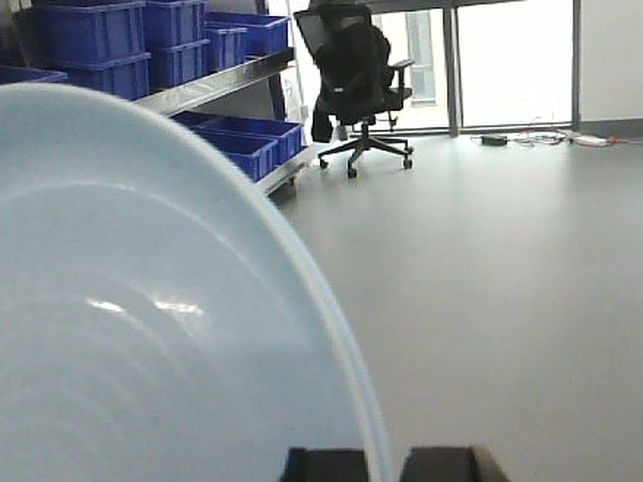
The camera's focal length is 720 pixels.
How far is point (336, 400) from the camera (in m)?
0.138
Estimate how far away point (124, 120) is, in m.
0.151
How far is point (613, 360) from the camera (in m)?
2.082
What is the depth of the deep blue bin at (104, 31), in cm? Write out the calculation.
Actual span ≈ 31.8 cm
Opposite edges: (40, 31), (142, 31)
Span in the image = 142 − 40 = 102 px
Depth = focal length × actual span / span in the image = 720 × 31.8 / 102 = 224.5 cm
